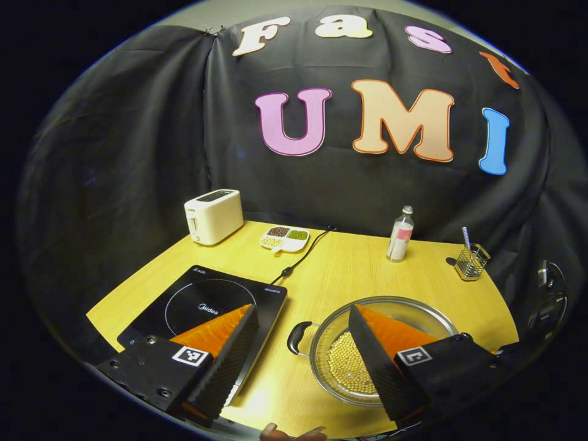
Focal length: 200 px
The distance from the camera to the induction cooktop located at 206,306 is 31.9 cm.
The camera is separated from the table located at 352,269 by 50.9 cm.
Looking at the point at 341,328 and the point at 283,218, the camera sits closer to the point at 341,328.
